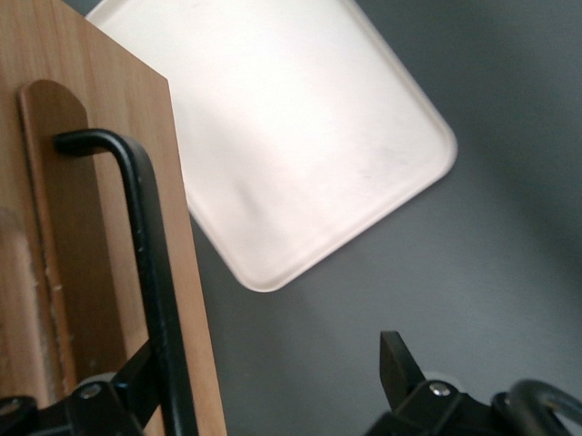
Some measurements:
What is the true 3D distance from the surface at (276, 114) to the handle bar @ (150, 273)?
Around 0.290 meters, point to point.
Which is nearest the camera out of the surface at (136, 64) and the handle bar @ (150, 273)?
Closer: the handle bar @ (150, 273)
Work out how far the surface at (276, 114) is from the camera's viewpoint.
About 0.378 meters.
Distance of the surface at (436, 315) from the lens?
It's about 0.364 meters away.
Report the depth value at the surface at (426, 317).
The surface at (426, 317) sits about 0.366 meters away.
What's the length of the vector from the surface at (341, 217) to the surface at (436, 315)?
roughly 0.143 meters
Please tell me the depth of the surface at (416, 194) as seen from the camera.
Depth: 0.361 meters.
